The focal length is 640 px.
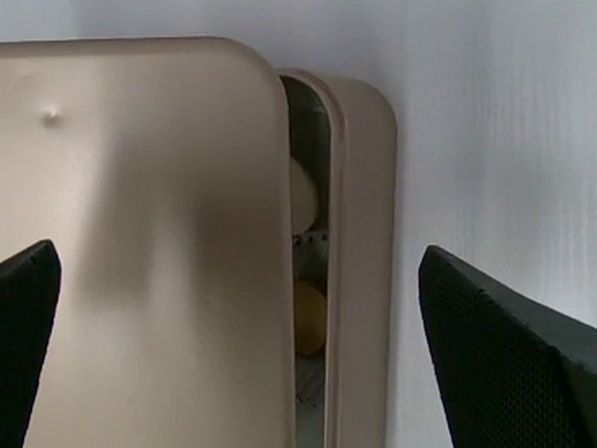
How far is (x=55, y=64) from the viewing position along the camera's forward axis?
0.528 ft

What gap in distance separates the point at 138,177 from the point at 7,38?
231 millimetres

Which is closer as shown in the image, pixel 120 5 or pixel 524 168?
pixel 524 168

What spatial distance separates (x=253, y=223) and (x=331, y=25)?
0.400 ft

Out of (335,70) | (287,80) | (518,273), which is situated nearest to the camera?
(287,80)

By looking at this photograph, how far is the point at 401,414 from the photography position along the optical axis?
0.870 feet

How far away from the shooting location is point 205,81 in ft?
0.53

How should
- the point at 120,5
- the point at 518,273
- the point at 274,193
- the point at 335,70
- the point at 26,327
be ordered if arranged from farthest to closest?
the point at 120,5 → the point at 335,70 → the point at 518,273 → the point at 274,193 → the point at 26,327

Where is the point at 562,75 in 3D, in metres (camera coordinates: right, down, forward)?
(0.091, -0.052, 0.223)

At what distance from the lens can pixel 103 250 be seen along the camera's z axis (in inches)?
6.77

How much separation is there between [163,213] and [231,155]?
2.5 centimetres

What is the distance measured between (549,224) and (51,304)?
17.1cm

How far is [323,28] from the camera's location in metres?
0.26

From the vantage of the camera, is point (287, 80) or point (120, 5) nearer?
point (287, 80)

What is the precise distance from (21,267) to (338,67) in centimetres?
16.7

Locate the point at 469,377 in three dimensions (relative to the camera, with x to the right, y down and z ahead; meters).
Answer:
(0.033, 0.029, 0.127)

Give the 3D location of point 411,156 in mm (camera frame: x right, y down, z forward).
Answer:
(43, -26, 250)

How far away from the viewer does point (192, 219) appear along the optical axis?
17.0cm

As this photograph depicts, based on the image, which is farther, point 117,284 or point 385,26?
point 385,26

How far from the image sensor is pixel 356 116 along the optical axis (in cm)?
21.3

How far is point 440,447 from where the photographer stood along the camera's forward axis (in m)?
0.26

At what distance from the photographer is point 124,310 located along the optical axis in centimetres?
17.6

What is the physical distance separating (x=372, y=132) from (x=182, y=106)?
85 mm
